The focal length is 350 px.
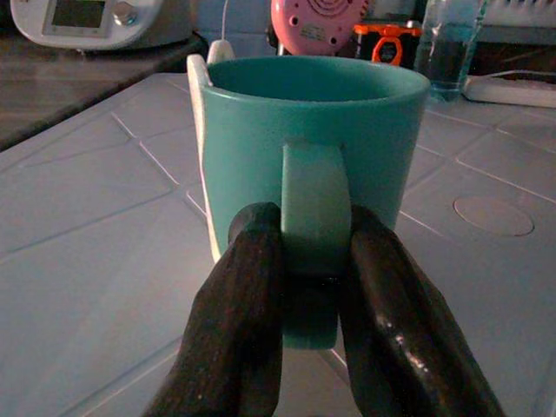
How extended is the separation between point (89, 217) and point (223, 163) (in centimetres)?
14.3

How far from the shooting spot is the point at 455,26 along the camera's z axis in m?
0.427

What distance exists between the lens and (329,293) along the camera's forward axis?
8.1cm

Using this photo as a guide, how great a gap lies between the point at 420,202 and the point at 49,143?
31.2 cm

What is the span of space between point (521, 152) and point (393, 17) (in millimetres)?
314

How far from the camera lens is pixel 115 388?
12.4 centimetres

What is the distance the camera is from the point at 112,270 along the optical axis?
6.88 inches

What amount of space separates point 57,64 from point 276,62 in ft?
1.817

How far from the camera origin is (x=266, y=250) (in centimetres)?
6.9

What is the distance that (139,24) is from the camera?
0.593 metres

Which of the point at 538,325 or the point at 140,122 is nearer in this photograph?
the point at 538,325

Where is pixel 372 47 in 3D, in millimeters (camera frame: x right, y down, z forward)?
(120, -199, 444)

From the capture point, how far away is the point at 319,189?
7.8 cm

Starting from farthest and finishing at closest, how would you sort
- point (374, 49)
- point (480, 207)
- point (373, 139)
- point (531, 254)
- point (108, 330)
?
point (374, 49) > point (480, 207) > point (531, 254) > point (108, 330) > point (373, 139)

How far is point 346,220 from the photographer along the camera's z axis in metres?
0.074

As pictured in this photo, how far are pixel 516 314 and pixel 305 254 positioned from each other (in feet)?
0.452

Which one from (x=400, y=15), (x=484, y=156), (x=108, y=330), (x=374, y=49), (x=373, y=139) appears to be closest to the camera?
(x=373, y=139)

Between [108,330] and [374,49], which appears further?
[374,49]

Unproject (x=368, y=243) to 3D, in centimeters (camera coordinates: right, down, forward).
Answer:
(1.8, 0.8, 7.0)

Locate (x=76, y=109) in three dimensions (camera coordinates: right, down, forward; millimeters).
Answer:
(-225, -107, 393)

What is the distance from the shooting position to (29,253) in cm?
18.5

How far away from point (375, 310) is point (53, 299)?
0.507 ft

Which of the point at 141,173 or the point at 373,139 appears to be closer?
the point at 373,139
